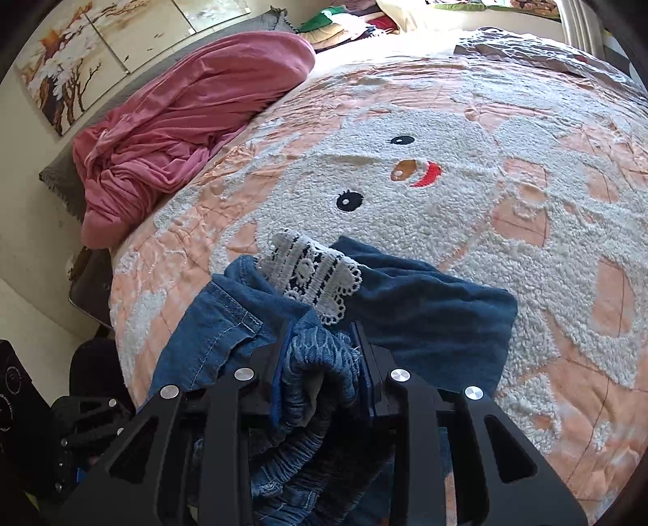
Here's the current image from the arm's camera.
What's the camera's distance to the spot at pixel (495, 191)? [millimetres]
Around 157 millimetres.
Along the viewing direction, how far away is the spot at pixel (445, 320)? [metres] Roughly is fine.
Around 0.11 metres.
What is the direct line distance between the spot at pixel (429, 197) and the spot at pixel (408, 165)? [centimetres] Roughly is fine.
Around 6 centimetres.
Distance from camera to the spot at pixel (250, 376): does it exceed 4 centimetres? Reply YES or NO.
YES.
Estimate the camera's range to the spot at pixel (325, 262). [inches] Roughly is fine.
Around 6 inches.
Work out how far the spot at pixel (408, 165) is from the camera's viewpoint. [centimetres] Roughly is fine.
Around 22 centimetres.
